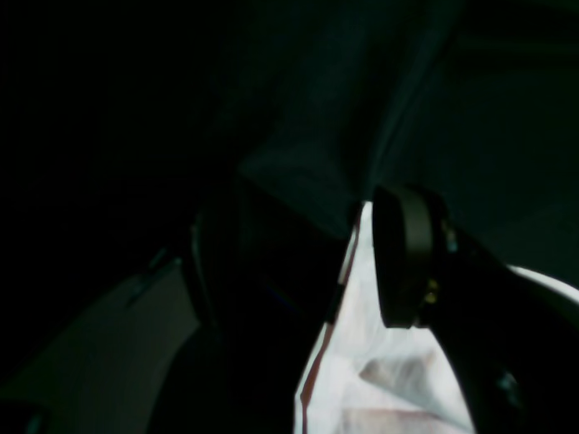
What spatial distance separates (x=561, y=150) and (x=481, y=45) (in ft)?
0.28

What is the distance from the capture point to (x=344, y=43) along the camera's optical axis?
0.688ft

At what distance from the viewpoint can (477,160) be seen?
0.21 metres

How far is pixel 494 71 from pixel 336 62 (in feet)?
0.35

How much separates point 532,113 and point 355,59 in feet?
0.40

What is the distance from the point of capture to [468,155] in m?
0.21

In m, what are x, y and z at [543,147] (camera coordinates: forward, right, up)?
(0.203, 0.162, 0.044)

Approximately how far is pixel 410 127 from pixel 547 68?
0.335ft

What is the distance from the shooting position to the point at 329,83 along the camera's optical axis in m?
0.21

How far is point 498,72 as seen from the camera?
0.700 ft

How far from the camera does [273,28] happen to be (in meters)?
0.21

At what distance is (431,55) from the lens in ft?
0.69

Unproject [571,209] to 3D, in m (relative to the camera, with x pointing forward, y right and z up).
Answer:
(0.193, 0.172, 0.004)

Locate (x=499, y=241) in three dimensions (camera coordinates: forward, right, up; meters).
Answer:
(0.194, 0.127, -0.015)

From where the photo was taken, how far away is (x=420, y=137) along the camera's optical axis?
0.21m

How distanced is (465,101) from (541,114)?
0.05 m

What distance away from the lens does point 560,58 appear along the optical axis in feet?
0.69

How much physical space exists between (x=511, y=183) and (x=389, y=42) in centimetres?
11.6
